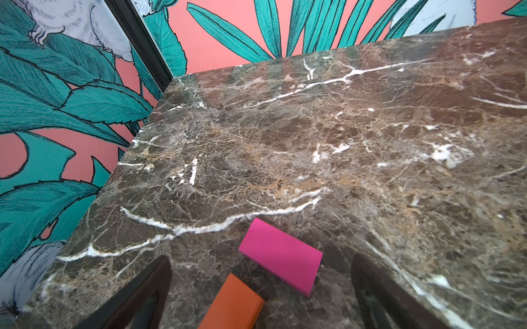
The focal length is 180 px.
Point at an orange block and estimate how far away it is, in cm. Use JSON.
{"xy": [233, 312], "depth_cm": 12.5}
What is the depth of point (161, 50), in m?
0.40
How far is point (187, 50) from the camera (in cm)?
39.9
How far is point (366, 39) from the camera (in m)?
0.36
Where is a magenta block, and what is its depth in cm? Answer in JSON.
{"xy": [291, 259], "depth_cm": 13.7}
